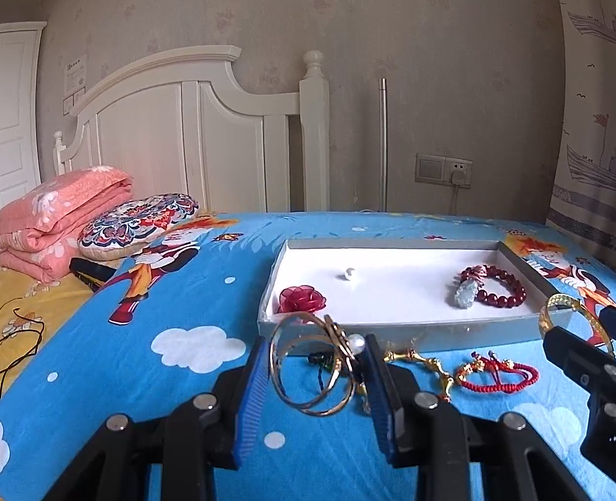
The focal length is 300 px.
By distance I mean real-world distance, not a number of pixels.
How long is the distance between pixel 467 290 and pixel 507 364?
9.8cm

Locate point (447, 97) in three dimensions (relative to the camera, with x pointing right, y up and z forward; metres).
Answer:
(0.406, 0.458, 0.741)

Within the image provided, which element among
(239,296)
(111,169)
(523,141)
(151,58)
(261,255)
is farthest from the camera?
(111,169)

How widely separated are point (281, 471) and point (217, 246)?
1.171 feet

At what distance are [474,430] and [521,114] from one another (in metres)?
0.979

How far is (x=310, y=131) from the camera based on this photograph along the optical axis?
830mm

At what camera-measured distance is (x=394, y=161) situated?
2.817 ft

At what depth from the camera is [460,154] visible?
2.594ft

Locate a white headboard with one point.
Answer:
(180,144)

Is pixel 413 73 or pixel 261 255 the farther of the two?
pixel 413 73

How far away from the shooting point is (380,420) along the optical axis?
72 mm

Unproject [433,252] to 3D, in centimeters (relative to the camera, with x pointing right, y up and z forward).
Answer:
(15.9, -0.1, 36.2)

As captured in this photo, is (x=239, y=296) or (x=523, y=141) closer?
(x=239, y=296)

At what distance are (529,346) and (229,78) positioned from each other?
1.025 metres

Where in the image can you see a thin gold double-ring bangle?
[312, 369]

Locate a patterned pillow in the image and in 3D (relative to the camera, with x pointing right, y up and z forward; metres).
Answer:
[136, 225], at (-0.419, 0.067, 0.656)

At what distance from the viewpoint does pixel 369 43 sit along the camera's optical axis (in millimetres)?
746

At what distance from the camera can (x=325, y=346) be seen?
8.54 inches

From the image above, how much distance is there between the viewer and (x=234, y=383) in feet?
0.266

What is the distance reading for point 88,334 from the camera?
246mm
